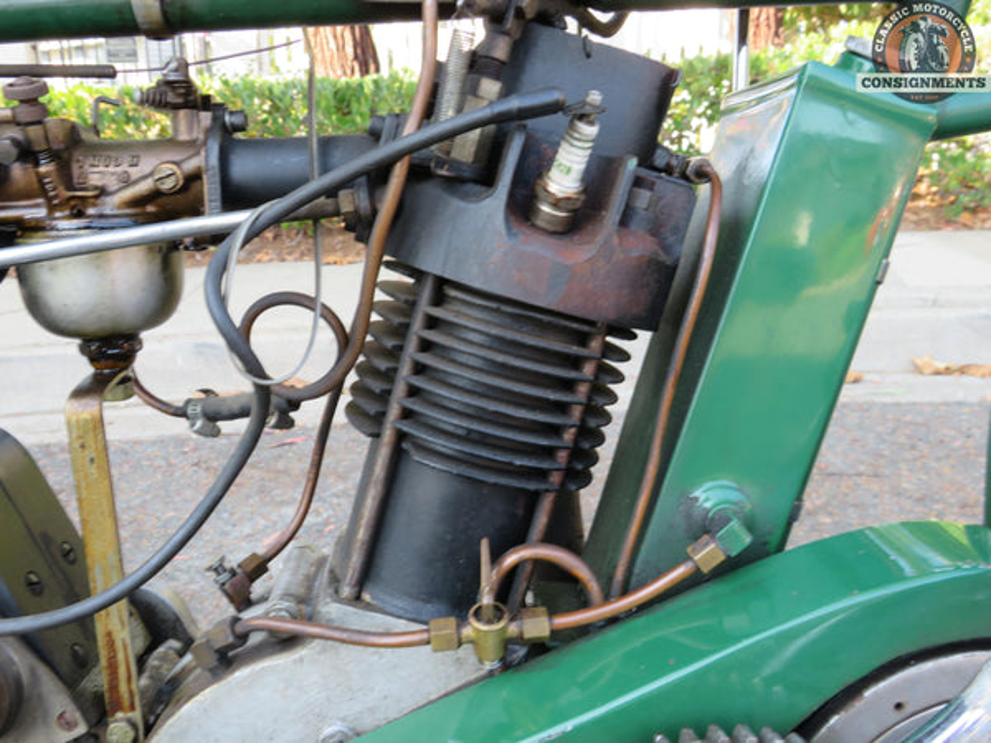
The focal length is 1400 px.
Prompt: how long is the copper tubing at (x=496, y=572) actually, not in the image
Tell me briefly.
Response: Looks like 19.8 cm.

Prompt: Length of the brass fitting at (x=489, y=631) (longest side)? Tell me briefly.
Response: Roughly 5.0 cm.

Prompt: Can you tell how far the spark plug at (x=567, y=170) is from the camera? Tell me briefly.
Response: About 55.9 cm.

